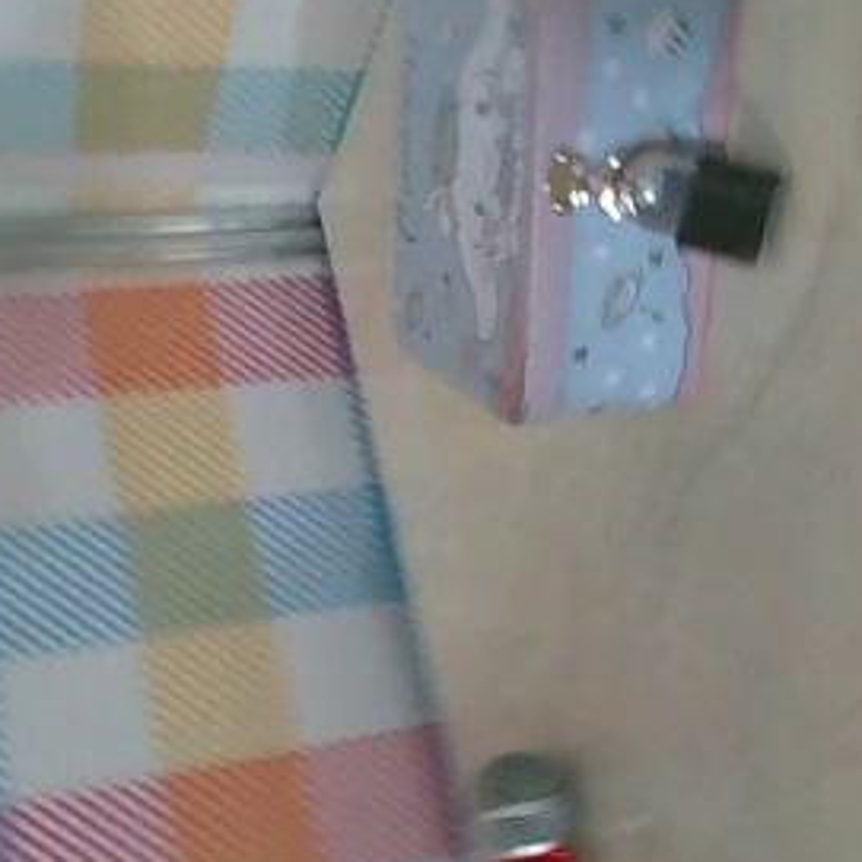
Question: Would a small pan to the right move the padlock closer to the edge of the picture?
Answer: No

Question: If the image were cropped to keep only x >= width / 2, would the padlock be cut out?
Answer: No

